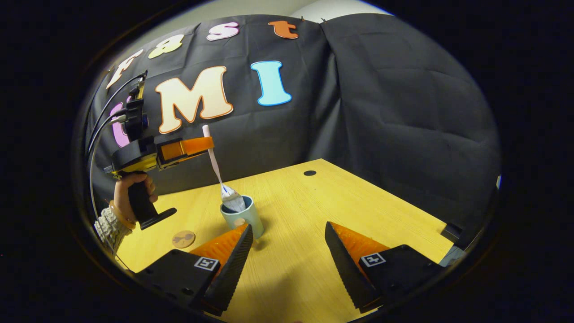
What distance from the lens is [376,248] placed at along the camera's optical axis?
2.97 inches

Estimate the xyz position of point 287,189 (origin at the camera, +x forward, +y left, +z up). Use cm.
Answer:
(50.8, -0.3, -9.6)

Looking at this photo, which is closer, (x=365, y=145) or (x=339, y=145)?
(x=365, y=145)

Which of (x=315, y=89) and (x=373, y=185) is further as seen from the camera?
(x=315, y=89)

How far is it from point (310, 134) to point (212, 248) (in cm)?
74.0

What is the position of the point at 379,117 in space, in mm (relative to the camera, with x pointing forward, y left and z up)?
(590, -480, 280)

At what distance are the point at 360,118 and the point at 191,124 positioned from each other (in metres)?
0.87

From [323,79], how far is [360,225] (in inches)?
32.56

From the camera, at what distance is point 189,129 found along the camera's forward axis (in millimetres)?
531

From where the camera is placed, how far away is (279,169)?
2.389ft

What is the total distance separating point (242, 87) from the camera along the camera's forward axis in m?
0.56

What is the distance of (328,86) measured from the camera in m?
0.69

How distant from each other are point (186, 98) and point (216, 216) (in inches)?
23.39

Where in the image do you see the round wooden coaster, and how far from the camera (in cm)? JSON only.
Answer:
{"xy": [183, 238], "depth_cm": 27.0}

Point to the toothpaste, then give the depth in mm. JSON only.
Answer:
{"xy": [232, 202], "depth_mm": 276}

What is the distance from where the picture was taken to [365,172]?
781mm

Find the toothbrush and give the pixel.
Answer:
[214, 164]

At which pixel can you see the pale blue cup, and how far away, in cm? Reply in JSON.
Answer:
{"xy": [245, 215], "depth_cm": 25.7}

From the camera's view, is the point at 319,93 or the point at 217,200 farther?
the point at 319,93

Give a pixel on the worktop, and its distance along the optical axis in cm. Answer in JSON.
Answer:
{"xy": [313, 210], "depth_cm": 36.5}

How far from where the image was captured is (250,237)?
13.1 centimetres

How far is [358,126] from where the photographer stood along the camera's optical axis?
2.362ft
